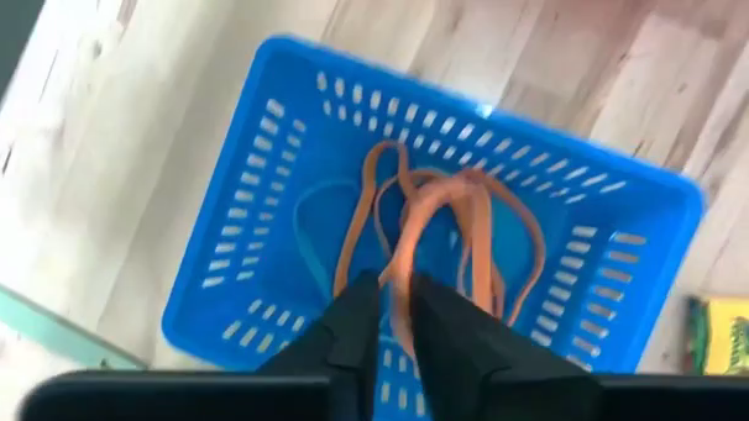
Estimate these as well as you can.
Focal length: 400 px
Q: Could you estimate how far the blue basket located at (244, 284) is from the fingertips of the gripper (inches)? A rough figure will do. Format: JSON
A: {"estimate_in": 3}
